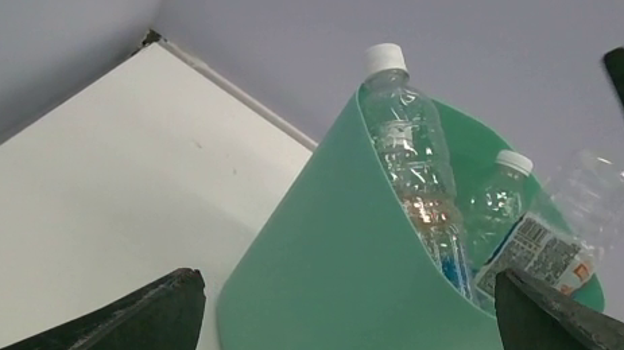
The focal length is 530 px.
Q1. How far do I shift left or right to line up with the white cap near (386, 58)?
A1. Right 0.017 m

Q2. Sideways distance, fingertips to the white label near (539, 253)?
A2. Right 0.129 m

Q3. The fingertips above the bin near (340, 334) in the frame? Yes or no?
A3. Yes

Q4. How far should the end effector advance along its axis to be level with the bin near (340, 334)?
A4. 0.075 m

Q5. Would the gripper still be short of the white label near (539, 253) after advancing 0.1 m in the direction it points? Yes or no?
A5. Yes

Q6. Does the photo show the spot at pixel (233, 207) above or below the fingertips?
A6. Above

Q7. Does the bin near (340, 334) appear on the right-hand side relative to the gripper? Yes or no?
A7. No

